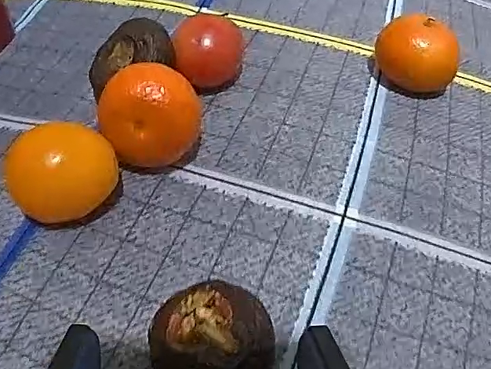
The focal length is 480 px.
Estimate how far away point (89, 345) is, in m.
0.102
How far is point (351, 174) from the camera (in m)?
0.176
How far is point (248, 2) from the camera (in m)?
0.258
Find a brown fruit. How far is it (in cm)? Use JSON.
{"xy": [210, 337], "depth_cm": 11.8}
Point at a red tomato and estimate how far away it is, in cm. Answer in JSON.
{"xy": [206, 42], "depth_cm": 19.2}
